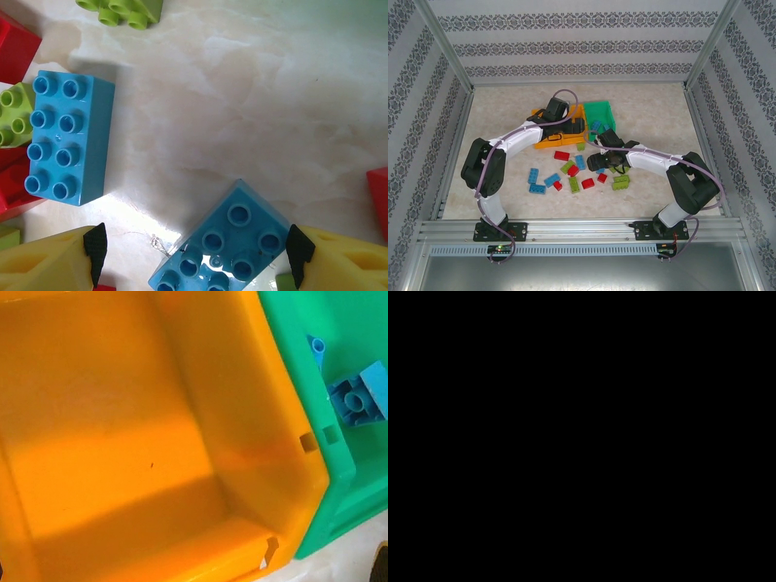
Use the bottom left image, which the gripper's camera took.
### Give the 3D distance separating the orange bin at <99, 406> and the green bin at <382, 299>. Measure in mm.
176mm

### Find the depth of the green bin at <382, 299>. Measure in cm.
22.5cm

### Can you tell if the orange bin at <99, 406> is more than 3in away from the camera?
yes

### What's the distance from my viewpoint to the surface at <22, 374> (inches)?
7.2in

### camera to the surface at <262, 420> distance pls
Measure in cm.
15.7cm

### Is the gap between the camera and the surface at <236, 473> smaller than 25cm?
yes

